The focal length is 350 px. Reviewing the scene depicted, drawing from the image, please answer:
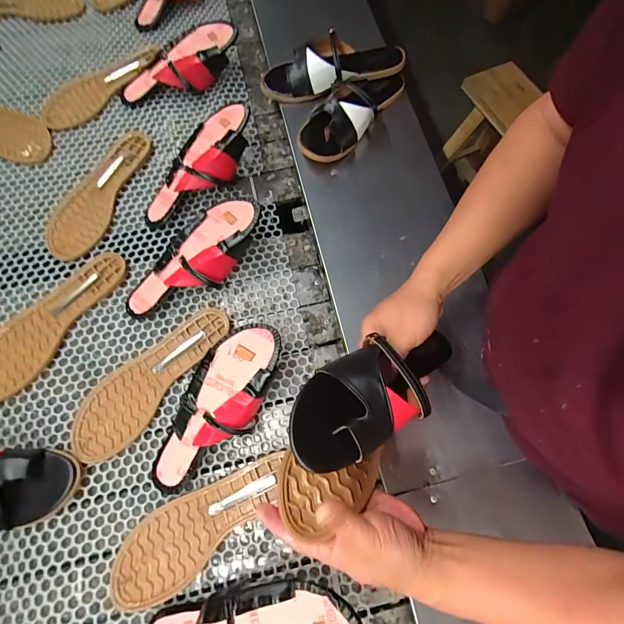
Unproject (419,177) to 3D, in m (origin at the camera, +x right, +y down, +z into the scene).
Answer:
(0.185, -0.232, 0.595)

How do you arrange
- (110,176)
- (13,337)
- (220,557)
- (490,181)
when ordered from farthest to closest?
(110,176) → (13,337) → (220,557) → (490,181)

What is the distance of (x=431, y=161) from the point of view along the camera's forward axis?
0.59 metres

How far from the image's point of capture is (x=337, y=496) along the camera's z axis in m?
0.34

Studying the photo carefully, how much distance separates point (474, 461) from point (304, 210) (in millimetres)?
458

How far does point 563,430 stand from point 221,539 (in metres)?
0.40

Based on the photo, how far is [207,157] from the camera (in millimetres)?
558

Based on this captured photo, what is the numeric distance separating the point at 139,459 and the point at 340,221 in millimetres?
467

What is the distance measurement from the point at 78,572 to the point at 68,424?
0.590ft

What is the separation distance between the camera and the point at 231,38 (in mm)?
639

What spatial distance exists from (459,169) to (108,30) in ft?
4.16

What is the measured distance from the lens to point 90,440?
474 mm

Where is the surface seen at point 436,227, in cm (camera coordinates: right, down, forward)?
(20.1, -13.8, 56.1)

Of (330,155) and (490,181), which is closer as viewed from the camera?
(490,181)

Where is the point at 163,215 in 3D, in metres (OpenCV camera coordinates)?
(-0.242, -0.158, 0.572)

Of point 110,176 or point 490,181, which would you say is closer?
point 490,181

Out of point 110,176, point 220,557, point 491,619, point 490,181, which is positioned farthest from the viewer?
point 110,176

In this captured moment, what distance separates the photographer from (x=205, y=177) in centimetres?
56.0

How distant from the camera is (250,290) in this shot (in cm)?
55.1

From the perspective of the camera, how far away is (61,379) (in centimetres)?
50.1

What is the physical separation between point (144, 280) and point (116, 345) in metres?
0.11

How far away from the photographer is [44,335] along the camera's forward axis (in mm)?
514

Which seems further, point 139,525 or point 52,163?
point 52,163
